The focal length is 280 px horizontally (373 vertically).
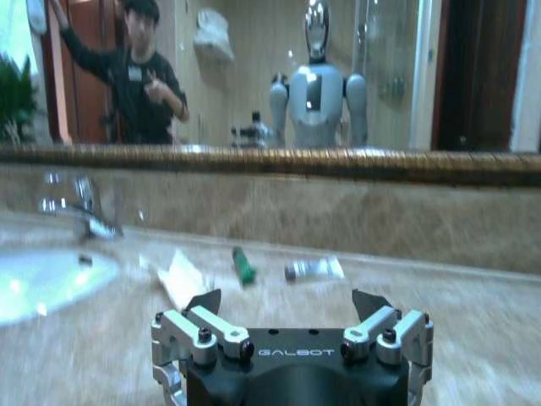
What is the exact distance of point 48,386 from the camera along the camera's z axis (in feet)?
0.935

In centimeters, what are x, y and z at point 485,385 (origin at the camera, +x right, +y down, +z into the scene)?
(22.6, 14.1, 29.1)

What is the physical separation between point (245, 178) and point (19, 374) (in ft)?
1.546

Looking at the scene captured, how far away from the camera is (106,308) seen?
41.8 cm

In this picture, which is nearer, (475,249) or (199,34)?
(475,249)

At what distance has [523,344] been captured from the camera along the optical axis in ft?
1.160

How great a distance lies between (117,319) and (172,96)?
4.699 feet

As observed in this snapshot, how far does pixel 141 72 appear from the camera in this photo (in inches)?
65.23

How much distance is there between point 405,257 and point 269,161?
341 millimetres

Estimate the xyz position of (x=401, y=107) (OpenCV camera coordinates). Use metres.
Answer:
(1.328, -0.780, 2.829)

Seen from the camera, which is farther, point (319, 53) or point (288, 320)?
point (319, 53)

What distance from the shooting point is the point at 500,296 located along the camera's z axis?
1.534 ft

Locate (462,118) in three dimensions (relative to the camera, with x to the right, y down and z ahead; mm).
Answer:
(1044, -371, 1504)

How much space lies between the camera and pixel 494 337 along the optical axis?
1.196 ft

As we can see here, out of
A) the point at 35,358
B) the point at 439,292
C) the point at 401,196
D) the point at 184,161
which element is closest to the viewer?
the point at 35,358

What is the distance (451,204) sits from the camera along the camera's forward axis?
1.834 feet

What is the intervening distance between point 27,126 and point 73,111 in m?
1.302

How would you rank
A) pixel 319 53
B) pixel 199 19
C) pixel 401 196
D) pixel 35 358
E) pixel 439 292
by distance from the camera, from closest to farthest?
pixel 35 358 < pixel 439 292 < pixel 401 196 < pixel 319 53 < pixel 199 19

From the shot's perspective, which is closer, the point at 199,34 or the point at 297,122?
the point at 297,122

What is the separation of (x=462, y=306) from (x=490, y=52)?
1321 millimetres

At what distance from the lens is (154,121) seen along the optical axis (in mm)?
1718

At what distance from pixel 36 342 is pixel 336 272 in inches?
18.12

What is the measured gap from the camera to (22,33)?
1386mm
